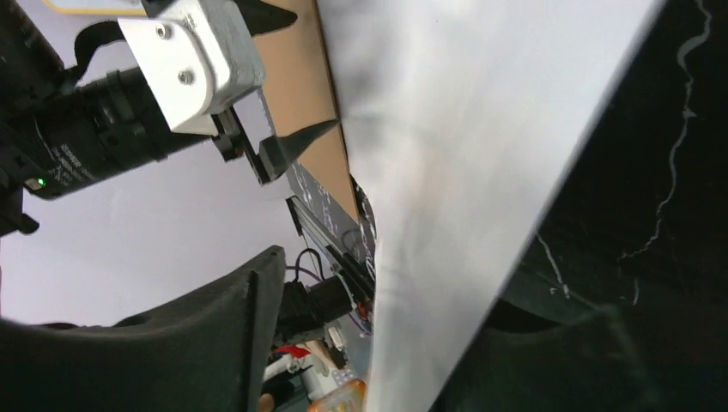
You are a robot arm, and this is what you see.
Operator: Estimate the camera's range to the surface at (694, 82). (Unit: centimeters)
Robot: 9.6 cm
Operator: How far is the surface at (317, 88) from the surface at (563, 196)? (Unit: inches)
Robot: 10.5 in
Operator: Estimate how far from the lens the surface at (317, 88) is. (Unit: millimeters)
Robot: 357 mm
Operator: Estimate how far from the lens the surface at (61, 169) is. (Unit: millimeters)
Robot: 214 mm
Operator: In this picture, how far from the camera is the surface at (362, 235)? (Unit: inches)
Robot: 16.6 in
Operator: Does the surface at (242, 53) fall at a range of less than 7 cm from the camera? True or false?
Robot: false
